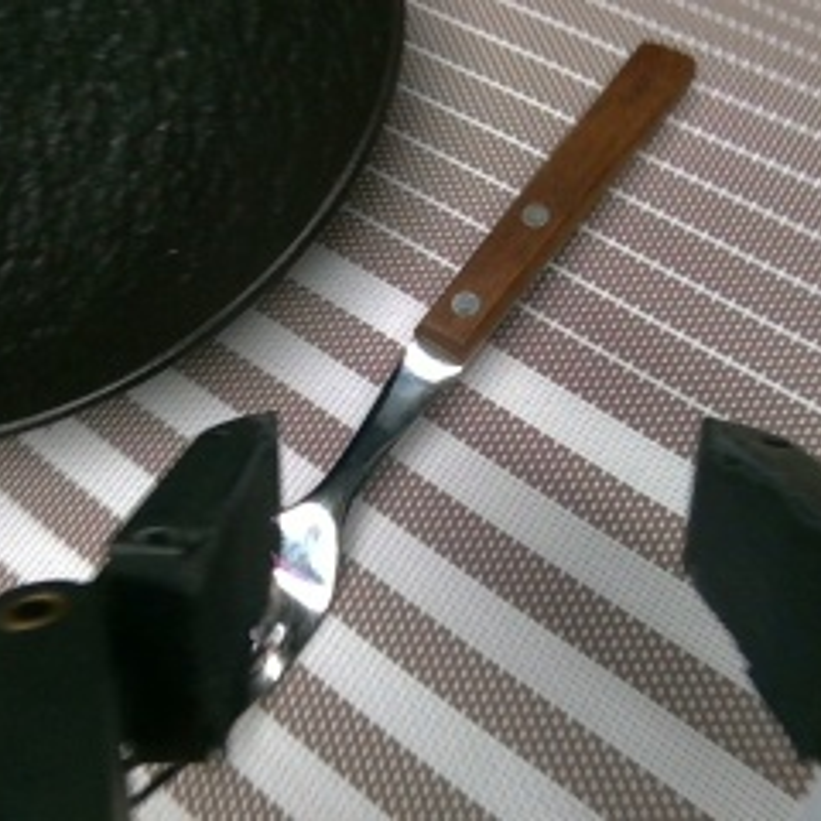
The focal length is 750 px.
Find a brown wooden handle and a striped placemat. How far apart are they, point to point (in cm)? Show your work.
Brown wooden handle: at (552, 206), depth ~ 16.8 cm
Striped placemat: at (805, 285), depth ~ 16.6 cm
Gap in the image plane ~ 5.9 cm
Depth gap = 16.8 - 16.6 = 0.2 cm
Straight-line distance = sqrt(gap in the image plane**2 + depth gap**2) = sqrt(5.9**2 + 0.2**2) = 5.9 cm
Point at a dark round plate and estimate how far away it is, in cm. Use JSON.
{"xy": [11, 183], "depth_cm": 18.9}
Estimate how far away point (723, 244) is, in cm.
17.2
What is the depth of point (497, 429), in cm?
16.3
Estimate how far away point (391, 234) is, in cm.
18.2
